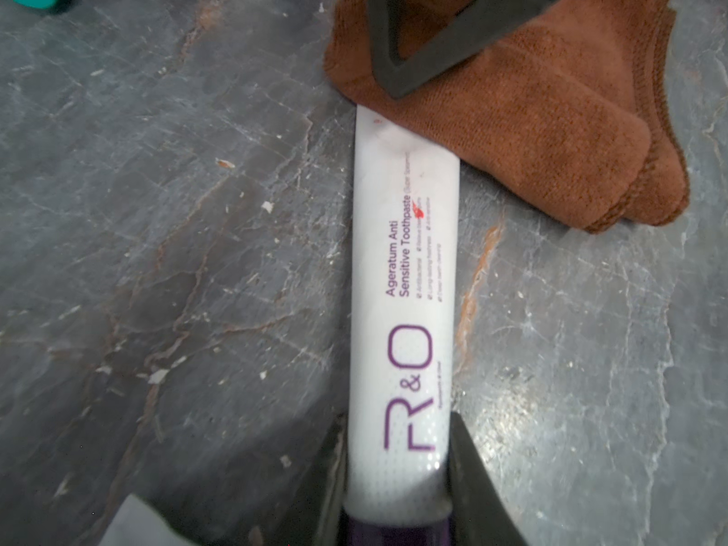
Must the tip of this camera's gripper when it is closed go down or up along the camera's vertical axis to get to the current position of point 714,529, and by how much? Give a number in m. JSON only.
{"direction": "down", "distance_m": 0.035}

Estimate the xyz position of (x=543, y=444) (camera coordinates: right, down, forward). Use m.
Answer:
(0.063, 0.056, 0.101)

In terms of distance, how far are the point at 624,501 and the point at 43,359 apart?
0.19 metres

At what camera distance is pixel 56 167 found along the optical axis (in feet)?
0.40

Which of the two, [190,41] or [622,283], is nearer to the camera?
[622,283]

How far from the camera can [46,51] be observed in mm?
138

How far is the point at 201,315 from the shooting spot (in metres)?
0.11

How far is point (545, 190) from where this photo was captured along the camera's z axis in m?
0.12

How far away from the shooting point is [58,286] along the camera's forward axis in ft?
0.36

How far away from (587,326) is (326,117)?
0.14 meters

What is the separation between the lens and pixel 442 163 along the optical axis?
0.12 m

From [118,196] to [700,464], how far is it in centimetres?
23.2

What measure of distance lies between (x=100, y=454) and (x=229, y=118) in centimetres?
11.7

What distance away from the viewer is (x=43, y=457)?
0.313ft

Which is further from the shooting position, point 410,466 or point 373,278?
point 373,278

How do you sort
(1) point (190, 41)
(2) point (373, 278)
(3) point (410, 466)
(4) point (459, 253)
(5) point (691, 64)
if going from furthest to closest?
(5) point (691, 64) > (1) point (190, 41) > (4) point (459, 253) > (2) point (373, 278) > (3) point (410, 466)

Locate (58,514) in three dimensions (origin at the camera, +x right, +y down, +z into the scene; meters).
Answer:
(-0.081, 0.060, 0.092)

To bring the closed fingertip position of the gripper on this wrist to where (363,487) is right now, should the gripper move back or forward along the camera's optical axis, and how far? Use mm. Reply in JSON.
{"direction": "back", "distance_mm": 18}

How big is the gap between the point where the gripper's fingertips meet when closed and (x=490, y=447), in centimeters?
3.4

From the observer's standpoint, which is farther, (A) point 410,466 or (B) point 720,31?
(B) point 720,31

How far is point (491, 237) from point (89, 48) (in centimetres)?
18.6

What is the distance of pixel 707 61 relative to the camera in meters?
0.17

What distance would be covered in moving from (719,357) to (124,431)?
21.9cm

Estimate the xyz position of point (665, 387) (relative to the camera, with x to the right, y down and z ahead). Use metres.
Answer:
(0.118, 0.042, 0.109)

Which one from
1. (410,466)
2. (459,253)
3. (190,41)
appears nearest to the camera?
(410,466)

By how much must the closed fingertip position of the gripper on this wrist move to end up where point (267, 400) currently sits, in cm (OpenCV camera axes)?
(-4.0, -1.0, 0.6)

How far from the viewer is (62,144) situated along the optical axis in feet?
0.41
